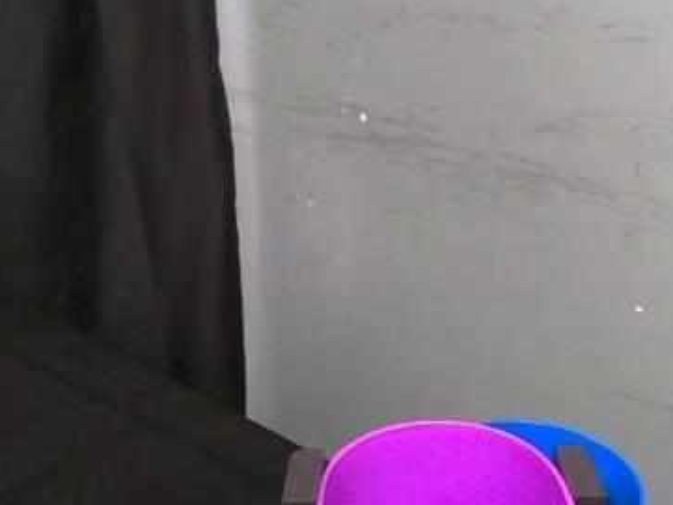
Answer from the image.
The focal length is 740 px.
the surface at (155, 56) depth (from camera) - 84.0 cm
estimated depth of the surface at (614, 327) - 67.1 cm
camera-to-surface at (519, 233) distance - 71.2 cm
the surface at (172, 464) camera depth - 53.7 cm
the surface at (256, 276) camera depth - 100.9 cm
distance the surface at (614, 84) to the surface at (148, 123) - 52.2 cm
